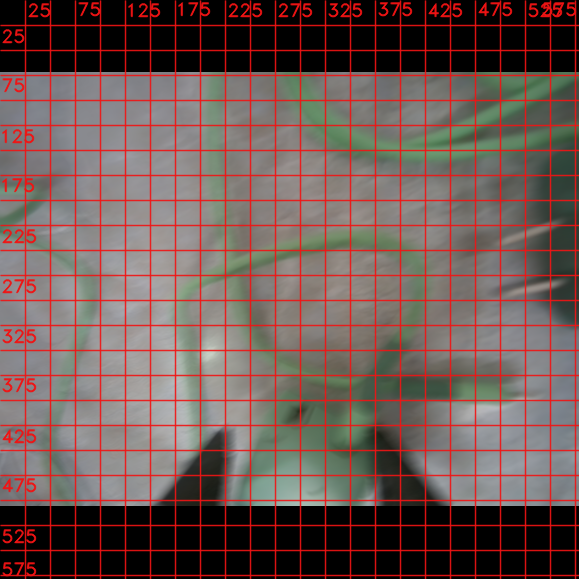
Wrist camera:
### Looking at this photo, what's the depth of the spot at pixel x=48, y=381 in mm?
169mm.

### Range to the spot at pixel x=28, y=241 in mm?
141mm.

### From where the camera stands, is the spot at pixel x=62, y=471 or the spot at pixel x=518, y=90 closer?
The spot at pixel x=518, y=90.

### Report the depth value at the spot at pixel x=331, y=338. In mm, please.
93mm.

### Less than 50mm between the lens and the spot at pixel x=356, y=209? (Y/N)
N.

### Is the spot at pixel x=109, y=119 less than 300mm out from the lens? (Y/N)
Y.

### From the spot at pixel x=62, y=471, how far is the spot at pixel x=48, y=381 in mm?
73mm.

